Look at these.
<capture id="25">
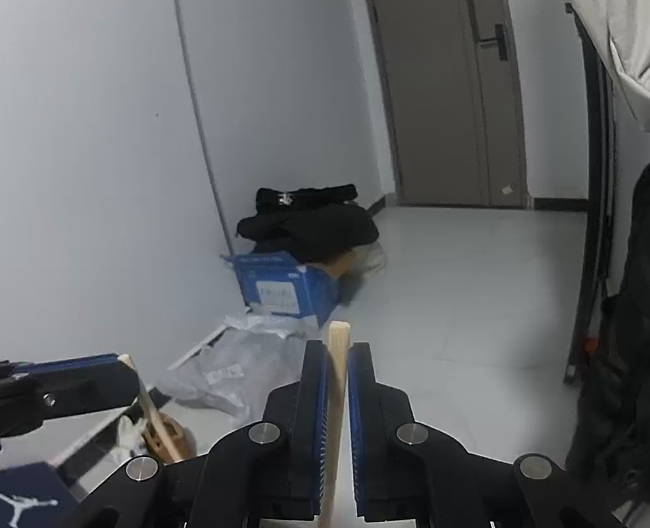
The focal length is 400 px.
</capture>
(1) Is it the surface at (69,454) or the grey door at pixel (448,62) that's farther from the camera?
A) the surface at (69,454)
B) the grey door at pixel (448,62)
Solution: B
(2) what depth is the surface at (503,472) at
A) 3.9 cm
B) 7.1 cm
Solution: B
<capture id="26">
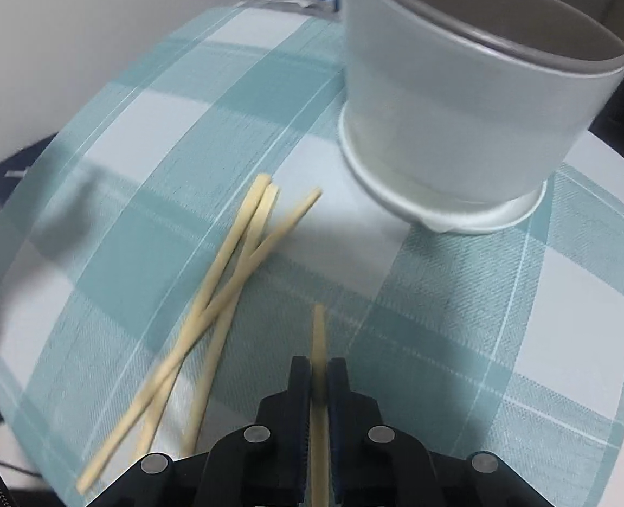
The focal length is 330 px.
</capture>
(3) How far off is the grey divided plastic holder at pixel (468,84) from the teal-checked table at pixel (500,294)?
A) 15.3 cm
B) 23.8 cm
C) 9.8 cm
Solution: C
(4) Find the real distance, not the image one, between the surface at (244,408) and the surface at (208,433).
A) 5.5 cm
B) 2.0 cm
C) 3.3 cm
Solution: B
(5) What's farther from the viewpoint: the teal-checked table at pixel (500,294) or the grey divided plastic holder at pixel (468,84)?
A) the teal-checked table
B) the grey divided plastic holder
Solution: A
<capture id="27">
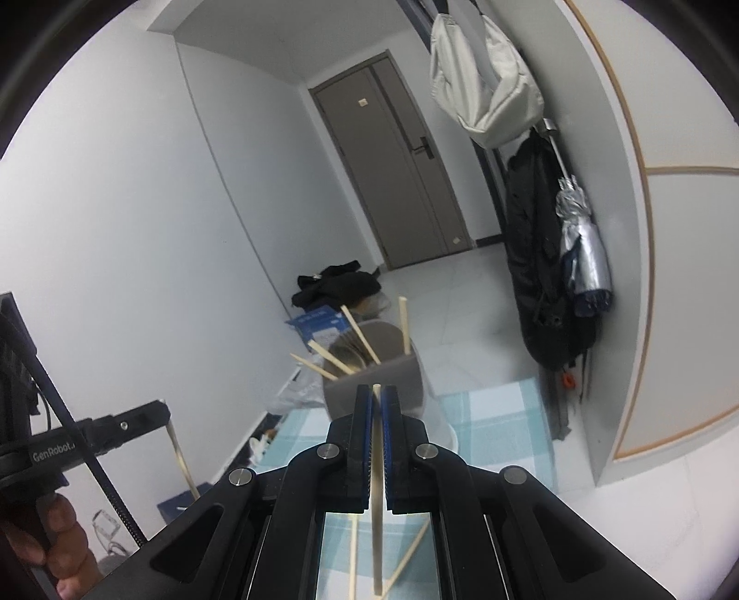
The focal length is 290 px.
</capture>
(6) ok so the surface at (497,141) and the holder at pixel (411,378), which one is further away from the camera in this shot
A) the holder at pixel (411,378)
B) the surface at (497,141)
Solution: B
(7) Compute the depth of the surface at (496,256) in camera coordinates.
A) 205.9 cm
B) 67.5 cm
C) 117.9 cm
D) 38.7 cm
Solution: A
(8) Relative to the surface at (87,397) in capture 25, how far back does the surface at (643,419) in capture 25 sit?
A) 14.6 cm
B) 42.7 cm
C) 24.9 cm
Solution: A
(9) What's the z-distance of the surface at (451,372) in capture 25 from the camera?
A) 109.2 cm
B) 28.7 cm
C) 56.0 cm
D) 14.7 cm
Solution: A
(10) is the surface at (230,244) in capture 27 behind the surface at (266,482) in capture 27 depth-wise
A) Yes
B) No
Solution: A
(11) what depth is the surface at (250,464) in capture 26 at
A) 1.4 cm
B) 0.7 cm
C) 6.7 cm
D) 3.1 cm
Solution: C
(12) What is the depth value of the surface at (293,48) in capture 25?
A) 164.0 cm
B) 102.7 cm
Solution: A
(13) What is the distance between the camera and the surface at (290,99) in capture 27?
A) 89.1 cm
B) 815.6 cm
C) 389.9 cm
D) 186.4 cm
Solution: D
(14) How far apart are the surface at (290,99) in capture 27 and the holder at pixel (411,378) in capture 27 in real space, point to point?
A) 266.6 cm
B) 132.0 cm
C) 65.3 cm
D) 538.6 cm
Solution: A
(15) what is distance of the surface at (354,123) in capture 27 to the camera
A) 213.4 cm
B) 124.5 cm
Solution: A
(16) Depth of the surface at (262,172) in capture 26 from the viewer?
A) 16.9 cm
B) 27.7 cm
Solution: A
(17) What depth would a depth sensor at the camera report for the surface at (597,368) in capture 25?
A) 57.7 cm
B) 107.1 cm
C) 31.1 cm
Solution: C
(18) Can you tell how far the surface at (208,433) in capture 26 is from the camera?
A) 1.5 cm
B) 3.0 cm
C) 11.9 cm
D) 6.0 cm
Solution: C
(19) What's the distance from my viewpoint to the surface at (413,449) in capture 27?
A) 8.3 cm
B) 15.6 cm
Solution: A
